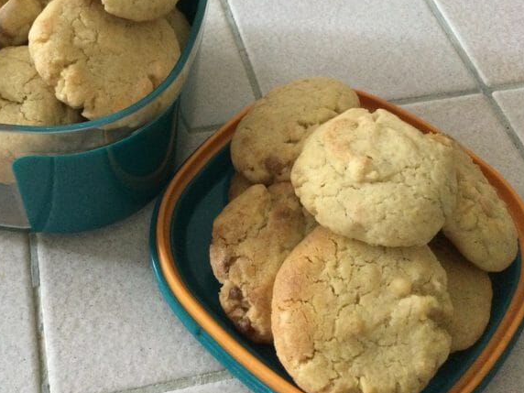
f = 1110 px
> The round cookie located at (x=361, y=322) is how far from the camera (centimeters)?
Roughly 41.5 cm.
